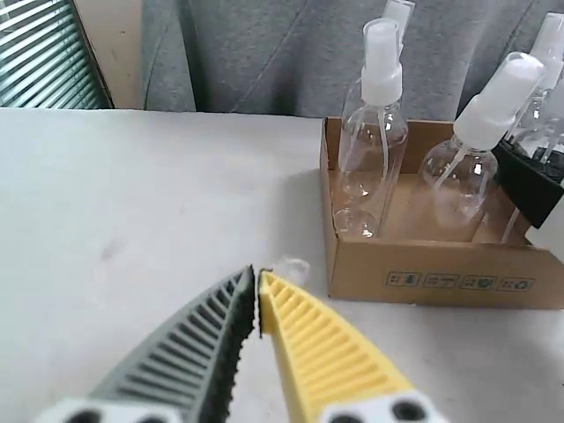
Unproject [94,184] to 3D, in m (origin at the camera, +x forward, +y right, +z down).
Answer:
(0.360, -0.170, -0.025)

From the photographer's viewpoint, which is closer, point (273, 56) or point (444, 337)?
point (444, 337)

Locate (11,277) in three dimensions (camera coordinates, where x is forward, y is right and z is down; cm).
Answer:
(26.8, -18.3, 4.4)

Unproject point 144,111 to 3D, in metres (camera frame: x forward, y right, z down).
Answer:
(0.490, -0.170, -0.124)

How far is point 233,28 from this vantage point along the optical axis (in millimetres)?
419

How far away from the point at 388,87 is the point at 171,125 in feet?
1.01

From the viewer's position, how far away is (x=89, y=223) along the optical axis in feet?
1.04

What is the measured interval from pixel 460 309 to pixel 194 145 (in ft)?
0.99

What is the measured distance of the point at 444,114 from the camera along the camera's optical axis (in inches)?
17.11

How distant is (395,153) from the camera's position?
9.61 inches

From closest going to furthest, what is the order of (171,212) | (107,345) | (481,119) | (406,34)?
(481,119) < (107,345) < (171,212) < (406,34)

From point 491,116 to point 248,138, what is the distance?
29.4 cm

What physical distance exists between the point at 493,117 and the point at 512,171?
5.4 centimetres

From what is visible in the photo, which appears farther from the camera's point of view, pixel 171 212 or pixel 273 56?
pixel 273 56

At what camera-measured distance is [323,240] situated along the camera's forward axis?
1.011ft

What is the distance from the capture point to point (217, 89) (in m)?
0.46

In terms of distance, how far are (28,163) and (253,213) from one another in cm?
23.1

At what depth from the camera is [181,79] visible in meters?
0.45

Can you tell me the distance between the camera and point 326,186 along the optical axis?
0.992ft

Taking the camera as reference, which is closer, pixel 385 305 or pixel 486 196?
pixel 486 196

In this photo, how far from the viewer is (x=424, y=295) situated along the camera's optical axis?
9.79 inches

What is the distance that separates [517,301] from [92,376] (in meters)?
0.25

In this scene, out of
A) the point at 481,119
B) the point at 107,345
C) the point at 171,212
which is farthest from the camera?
the point at 171,212
